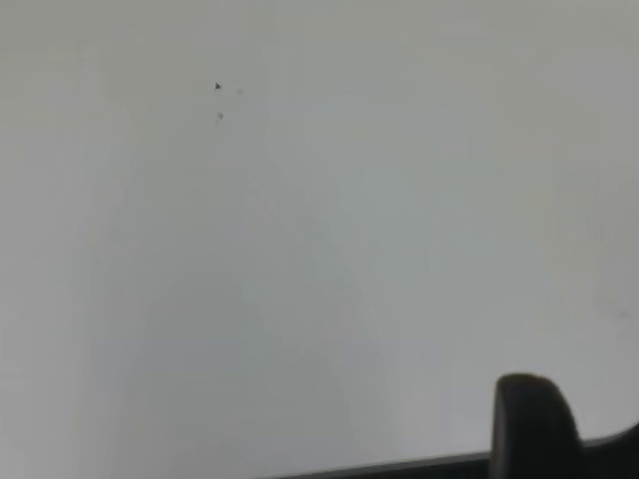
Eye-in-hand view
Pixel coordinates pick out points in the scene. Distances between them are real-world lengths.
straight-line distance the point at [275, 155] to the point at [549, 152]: 16.1 cm.
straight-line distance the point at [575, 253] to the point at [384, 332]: 11.6 cm.
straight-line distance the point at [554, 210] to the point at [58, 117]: 30.1 cm.
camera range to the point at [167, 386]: 50.3 cm.
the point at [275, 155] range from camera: 55.6 cm.
